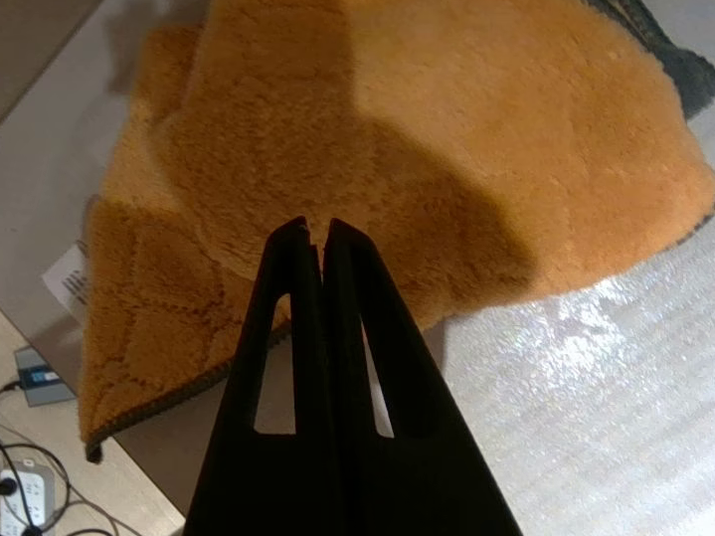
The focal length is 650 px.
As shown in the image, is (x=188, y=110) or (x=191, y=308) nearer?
(x=188, y=110)

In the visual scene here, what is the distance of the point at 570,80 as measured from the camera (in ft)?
0.54

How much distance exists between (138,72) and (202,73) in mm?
53

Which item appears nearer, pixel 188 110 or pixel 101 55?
pixel 188 110

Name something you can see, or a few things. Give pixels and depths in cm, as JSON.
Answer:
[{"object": "cloth", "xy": [417, 128], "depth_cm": 16.1}]

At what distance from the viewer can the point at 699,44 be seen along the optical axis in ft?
0.69

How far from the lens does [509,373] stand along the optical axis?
0.743ft

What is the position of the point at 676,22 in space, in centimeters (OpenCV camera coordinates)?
(9.4, -7.3, 20.8)

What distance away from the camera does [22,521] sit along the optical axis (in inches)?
40.31

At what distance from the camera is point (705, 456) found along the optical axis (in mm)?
226

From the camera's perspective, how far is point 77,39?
220 mm

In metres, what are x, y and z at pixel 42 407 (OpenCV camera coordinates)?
(-0.526, 0.234, 1.017)

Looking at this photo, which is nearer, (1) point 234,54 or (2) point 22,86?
(1) point 234,54

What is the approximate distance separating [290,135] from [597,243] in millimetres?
83

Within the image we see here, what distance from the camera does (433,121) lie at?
16.2 cm

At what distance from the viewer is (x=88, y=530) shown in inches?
40.77

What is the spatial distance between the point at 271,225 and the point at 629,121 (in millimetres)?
91

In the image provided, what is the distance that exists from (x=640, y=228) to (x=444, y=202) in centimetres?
5.1
